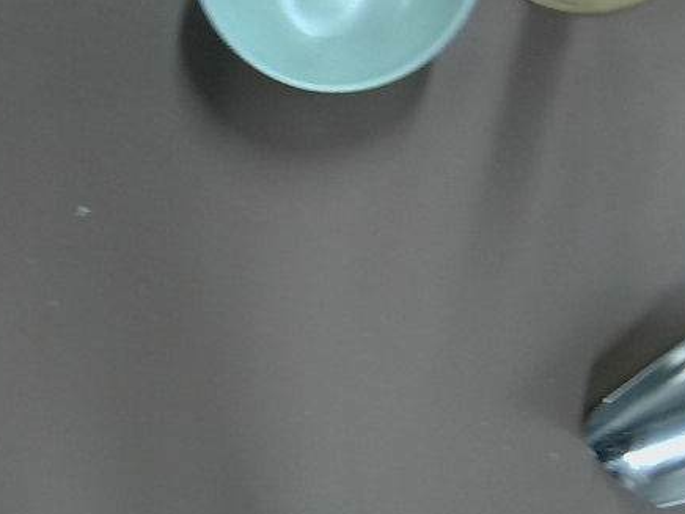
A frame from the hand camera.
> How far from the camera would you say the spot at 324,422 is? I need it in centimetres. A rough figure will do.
~40 centimetres
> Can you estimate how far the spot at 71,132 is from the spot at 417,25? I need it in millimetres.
~188 millimetres
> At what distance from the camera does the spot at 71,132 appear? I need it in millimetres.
~382 millimetres
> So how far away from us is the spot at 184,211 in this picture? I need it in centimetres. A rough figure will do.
~39 centimetres
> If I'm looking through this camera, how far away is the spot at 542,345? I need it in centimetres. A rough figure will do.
~41 centimetres
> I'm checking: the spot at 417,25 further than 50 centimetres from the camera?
nope
